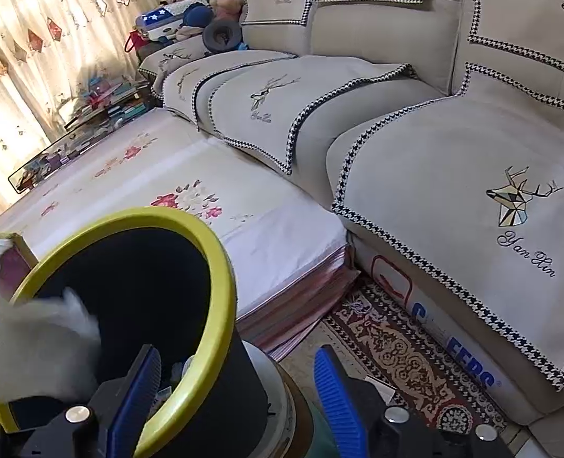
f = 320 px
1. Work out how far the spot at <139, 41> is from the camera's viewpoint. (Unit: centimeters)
199.0 centimeters
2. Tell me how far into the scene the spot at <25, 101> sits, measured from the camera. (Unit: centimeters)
191.8 centimeters
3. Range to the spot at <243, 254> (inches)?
34.7 inches
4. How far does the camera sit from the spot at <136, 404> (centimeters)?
7.6 centimeters
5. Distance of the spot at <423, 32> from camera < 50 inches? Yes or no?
Yes
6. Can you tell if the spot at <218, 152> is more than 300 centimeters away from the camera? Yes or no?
No
